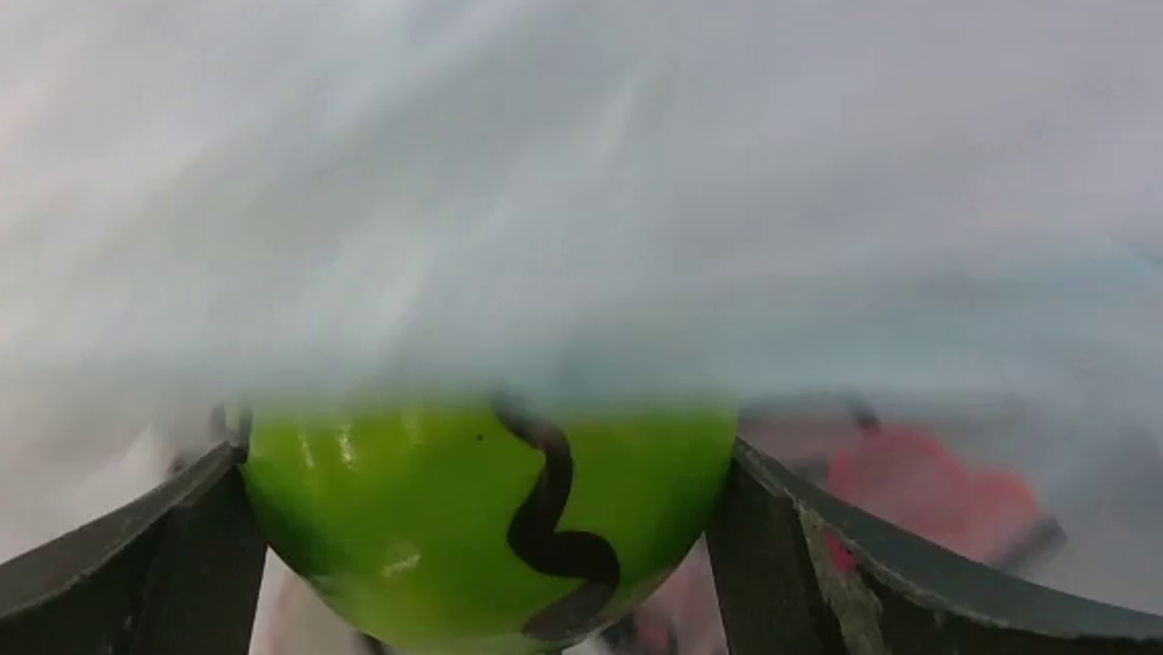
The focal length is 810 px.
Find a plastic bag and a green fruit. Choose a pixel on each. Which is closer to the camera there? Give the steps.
Plastic bag: pixel (505, 118), depth ≈ 20.8 cm
Green fruit: pixel (445, 515), depth ≈ 10.5 cm
Depths: 10.5 < 20.8
Closer to the camera: green fruit
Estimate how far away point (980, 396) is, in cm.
17.3
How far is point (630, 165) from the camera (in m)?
0.198
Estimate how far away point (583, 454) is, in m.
0.107
